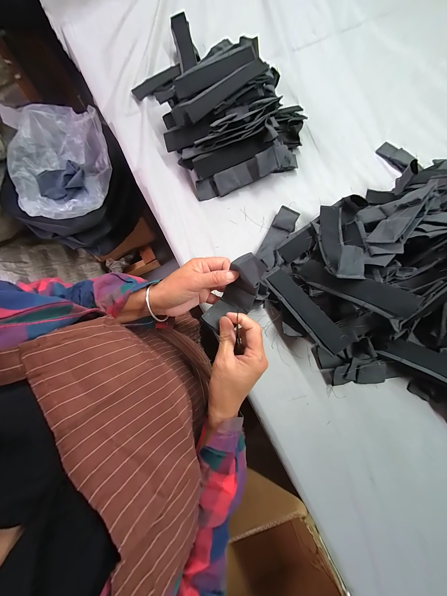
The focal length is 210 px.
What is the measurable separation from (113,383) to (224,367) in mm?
115

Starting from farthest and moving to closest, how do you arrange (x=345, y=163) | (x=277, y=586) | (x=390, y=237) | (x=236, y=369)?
(x=277, y=586) > (x=345, y=163) > (x=390, y=237) > (x=236, y=369)

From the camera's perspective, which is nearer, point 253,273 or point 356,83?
point 253,273

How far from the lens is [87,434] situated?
16.2 centimetres

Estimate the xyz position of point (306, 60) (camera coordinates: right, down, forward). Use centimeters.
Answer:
(22.8, -65.0, 56.3)

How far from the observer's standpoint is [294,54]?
1.847ft

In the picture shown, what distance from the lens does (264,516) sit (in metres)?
0.35

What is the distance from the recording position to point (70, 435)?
0.15 meters

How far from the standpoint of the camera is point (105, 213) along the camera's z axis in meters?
0.78

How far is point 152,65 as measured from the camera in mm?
547

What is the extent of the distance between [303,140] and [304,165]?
0.07 m

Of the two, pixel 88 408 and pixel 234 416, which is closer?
pixel 88 408

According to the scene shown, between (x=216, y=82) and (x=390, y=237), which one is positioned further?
(x=216, y=82)

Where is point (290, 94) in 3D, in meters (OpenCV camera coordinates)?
(0.167, -0.511, 0.515)

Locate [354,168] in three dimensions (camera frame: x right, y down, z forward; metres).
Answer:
(0.319, -0.317, 0.501)

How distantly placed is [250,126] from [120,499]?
573 millimetres

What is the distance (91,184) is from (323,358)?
0.94m

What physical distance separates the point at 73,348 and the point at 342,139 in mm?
713

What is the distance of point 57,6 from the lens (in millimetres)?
581

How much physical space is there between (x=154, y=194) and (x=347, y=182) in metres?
0.46

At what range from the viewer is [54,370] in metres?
0.17

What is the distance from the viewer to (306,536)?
2.294 feet

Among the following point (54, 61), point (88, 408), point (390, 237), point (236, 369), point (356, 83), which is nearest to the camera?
point (88, 408)
